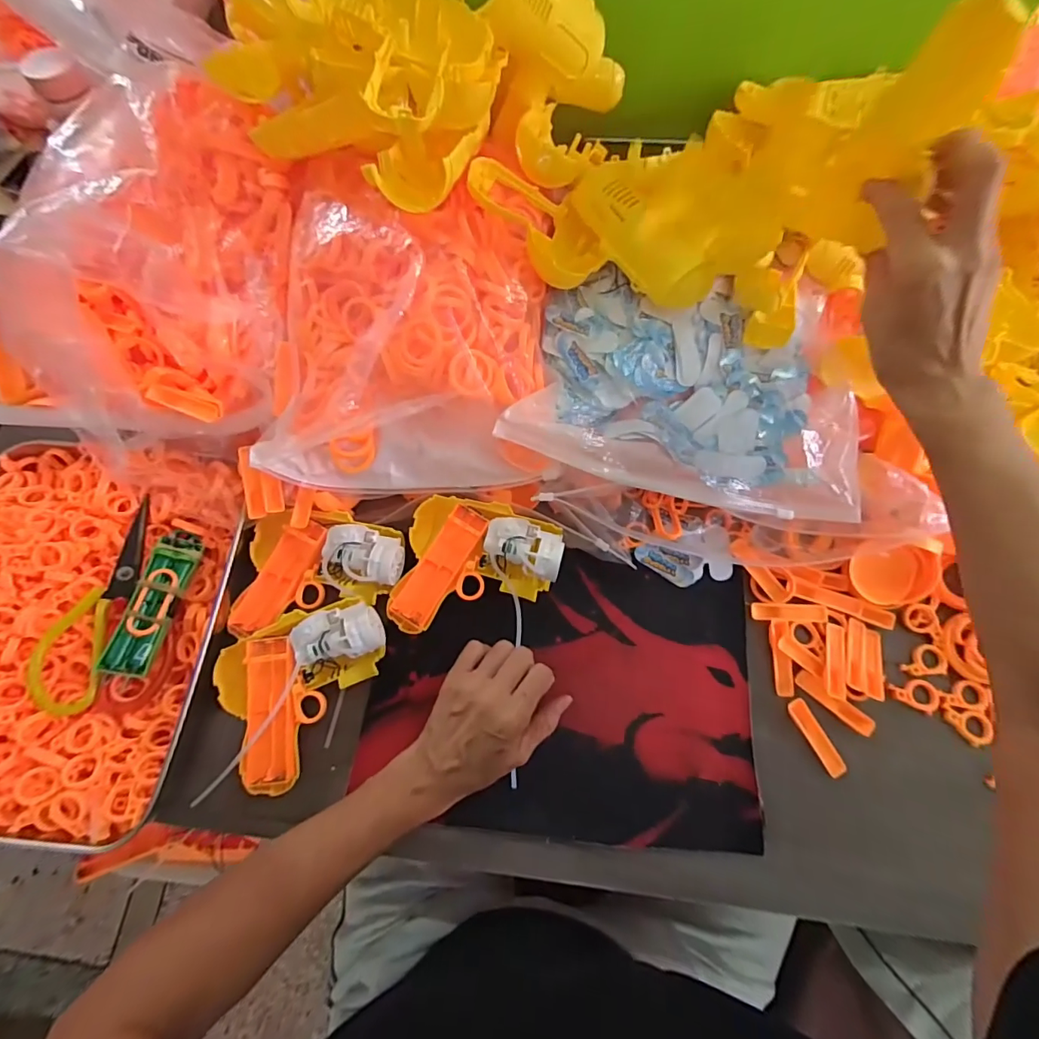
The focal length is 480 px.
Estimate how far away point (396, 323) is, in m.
0.358
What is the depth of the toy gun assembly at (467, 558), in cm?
42.1
